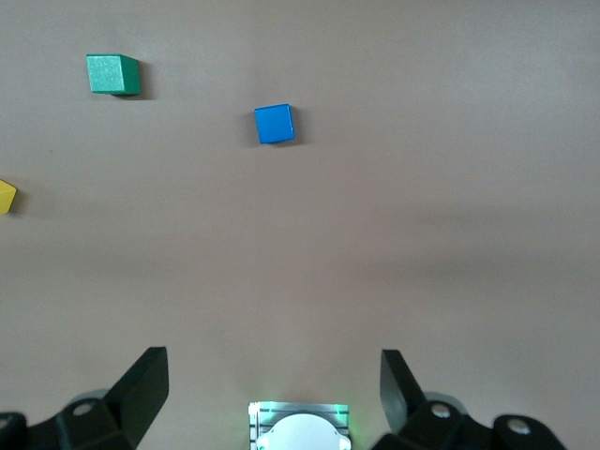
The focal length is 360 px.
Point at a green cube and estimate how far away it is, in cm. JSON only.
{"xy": [113, 74], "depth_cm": 49.4}
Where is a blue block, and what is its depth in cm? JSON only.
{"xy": [274, 119], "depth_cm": 50.1}
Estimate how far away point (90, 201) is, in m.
0.60
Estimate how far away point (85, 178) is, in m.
0.58
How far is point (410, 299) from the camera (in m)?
0.64
